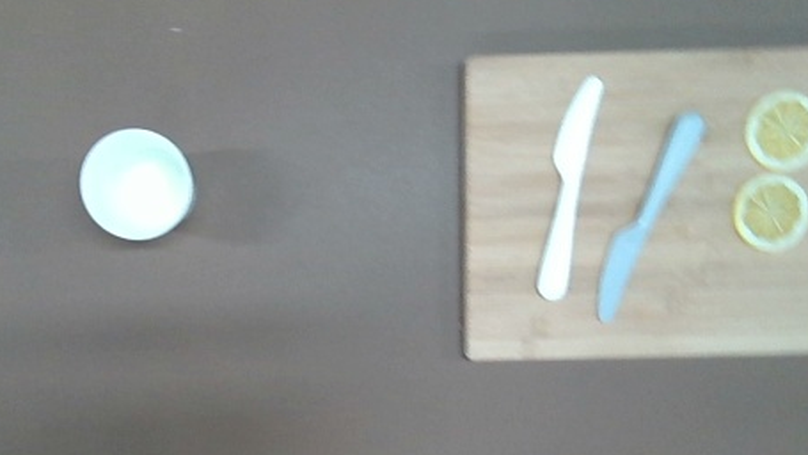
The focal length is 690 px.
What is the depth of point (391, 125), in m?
0.550
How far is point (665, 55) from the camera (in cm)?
52.8
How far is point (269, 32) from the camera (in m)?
0.544
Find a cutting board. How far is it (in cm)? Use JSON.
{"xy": [705, 295], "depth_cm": 54.9}
